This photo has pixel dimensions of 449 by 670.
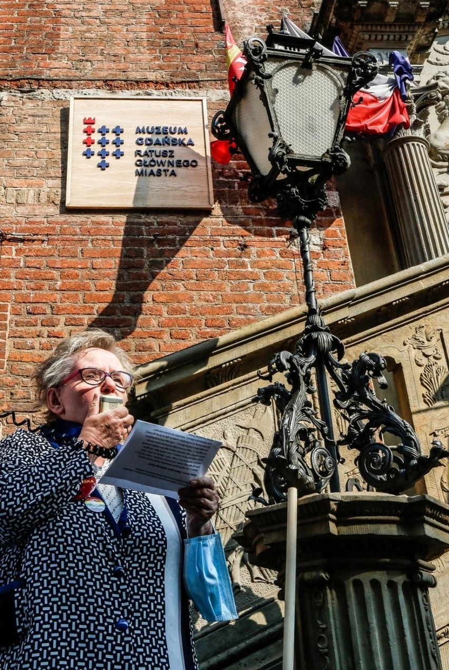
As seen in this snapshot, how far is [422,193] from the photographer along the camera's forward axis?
746 centimetres

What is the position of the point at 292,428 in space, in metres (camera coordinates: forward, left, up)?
(2.72, -0.23, -0.31)

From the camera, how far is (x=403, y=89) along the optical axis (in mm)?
7555

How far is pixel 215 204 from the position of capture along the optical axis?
23.8 feet

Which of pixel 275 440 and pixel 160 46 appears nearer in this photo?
pixel 275 440

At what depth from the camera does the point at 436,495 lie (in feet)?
12.9

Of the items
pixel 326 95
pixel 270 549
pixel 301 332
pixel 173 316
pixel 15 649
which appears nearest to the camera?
pixel 15 649

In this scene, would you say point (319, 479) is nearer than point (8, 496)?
No

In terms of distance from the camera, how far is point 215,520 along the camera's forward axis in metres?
4.04

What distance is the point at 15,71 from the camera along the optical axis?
7684 mm

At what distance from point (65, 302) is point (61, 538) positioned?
4685 millimetres

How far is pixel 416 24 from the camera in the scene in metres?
8.34

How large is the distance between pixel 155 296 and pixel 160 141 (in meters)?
1.53

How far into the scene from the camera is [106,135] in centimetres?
730

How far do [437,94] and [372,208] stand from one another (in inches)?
50.9

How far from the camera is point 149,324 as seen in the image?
661 cm

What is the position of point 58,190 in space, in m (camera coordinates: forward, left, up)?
(7.11, 1.45, 1.26)

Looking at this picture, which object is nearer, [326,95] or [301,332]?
[326,95]

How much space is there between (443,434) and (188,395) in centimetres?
137

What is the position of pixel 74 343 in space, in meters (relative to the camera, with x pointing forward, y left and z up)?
(2.59, 0.48, -0.03)

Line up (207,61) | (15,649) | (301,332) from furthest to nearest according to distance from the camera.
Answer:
(207,61) → (301,332) → (15,649)

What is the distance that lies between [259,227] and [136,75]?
1992mm

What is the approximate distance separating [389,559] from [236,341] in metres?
2.13
